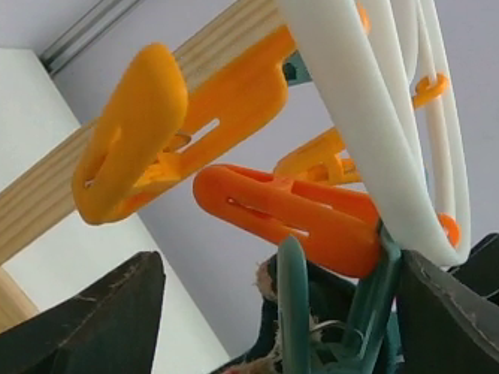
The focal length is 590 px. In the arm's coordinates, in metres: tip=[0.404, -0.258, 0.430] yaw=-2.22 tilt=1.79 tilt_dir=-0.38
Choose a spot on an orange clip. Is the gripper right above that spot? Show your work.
Orange clip: at (332, 222)
Going straight down, the gripper lands at: (275, 264)
Offset right in the image ≈ -0.002 m
Offset up in the image ≈ -0.001 m
Image right, in the arm's axes = (cos(yaw), sin(yaw)) = (cos(-2.22), sin(-2.22)) = (-0.605, -0.797)
Image up, in the arm's axes = (-sin(yaw), cos(yaw)) = (0.797, -0.605)
Move = offset right × image right + offset up × image up = -0.002 × (-0.605, -0.797) + (-0.001) × (0.797, -0.605) = (0.000, 0.002) m
Target = tip + move = (0.404, -0.258) + (0.000, 0.002) = (0.404, -0.256) m
Length of the move = √(0.000² + 0.002²) = 0.002 m
Lined up (within 0.02 m)? 0.002 < 0.02, so yes
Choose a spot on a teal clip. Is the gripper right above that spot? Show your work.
Teal clip: at (318, 367)
Going straight down, the gripper lands at: (275, 264)
Offset right in the image ≈ 0.023 m
Offset up in the image ≈ -0.015 m
Image right, in the arm's axes = (cos(yaw), sin(yaw)) = (cos(-2.22), sin(-2.22)) = (-0.605, -0.797)
Image up, in the arm's axes = (-sin(yaw), cos(yaw)) = (0.797, -0.605)
Move = offset right × image right + offset up × image up = 0.023 × (-0.605, -0.797) + (-0.015) × (0.797, -0.605) = (-0.026, -0.009) m
Target = tip + move = (0.404, -0.258) + (-0.026, -0.009) = (0.378, -0.267) m
Length of the move = √((-0.026)² + (-0.009)²) = 0.028 m
Lined up (within 0.02 m)? 0.028 ≥ 0.02, so no
